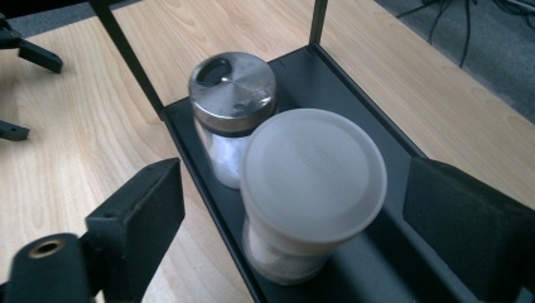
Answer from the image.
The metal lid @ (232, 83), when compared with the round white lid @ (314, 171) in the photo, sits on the left.
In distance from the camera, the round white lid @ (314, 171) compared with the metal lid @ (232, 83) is closer.
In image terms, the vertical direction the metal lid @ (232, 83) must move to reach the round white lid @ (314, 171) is down.
